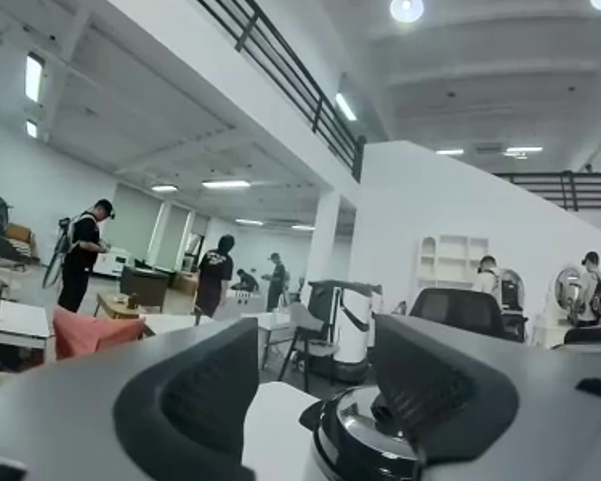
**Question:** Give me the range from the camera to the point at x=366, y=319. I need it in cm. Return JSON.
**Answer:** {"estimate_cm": 264.2}

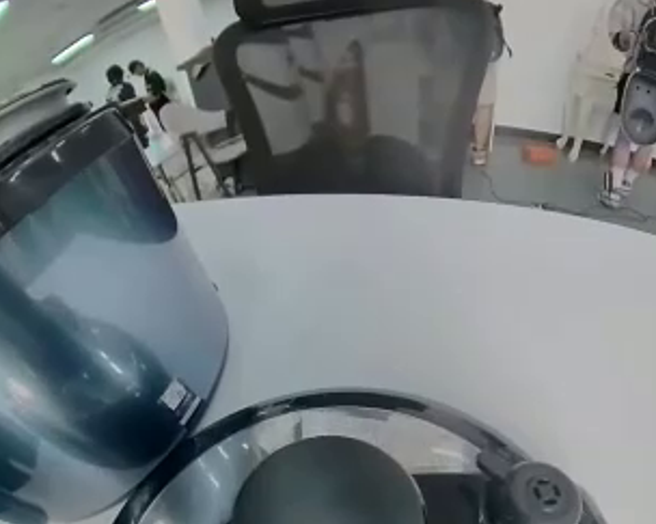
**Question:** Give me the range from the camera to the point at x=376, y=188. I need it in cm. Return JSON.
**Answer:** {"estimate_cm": 70.1}

